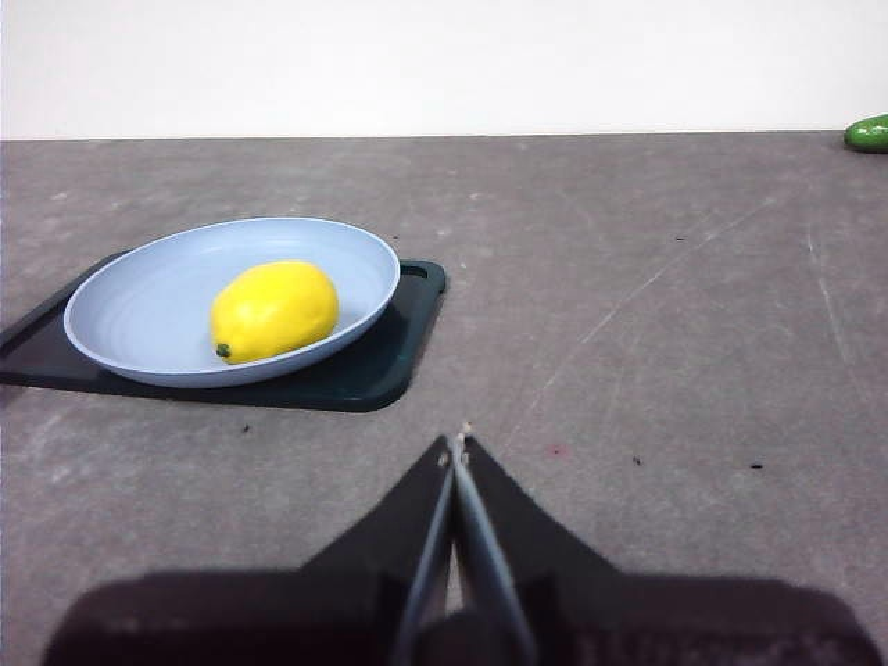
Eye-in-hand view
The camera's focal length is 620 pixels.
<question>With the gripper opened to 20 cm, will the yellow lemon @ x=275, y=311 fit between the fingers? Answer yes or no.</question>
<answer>yes</answer>
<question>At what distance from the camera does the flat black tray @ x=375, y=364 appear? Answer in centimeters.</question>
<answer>35.6 cm</answer>
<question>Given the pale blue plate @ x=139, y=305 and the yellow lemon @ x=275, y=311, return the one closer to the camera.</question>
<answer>the yellow lemon</answer>
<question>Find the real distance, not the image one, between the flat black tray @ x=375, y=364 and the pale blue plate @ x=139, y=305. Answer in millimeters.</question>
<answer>169 mm</answer>
